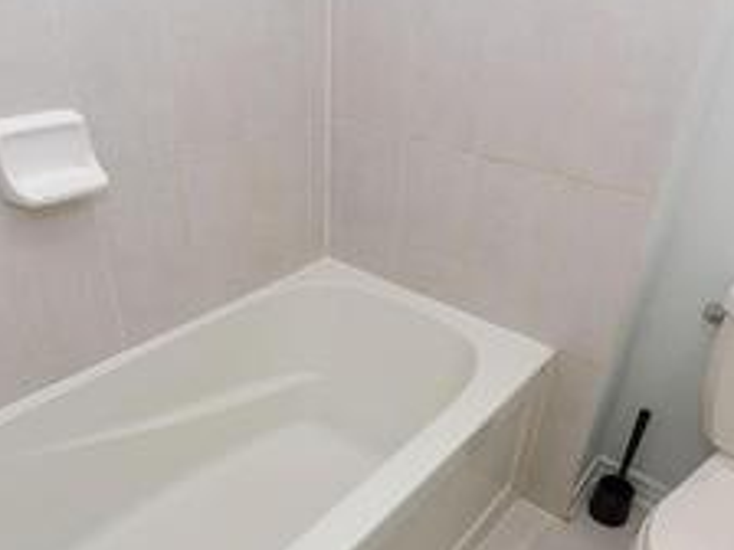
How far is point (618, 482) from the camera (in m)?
1.598
